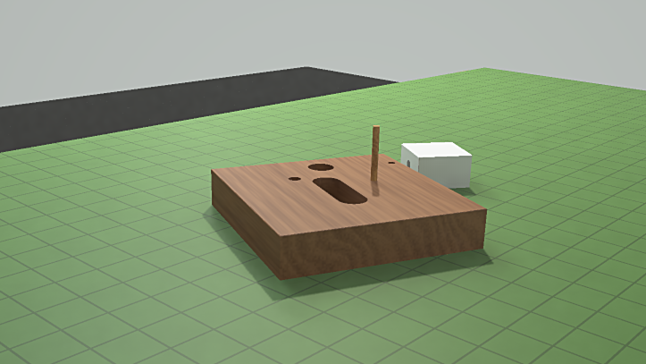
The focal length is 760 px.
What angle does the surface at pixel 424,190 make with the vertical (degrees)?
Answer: 90
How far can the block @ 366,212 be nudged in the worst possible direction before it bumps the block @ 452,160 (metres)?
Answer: 0.033
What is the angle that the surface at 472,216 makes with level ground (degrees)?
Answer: 90
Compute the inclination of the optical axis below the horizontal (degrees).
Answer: 17
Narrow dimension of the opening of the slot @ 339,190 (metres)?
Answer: 0.030
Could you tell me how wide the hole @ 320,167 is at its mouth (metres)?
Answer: 0.029
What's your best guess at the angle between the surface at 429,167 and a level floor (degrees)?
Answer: 90
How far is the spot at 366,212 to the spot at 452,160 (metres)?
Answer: 0.241
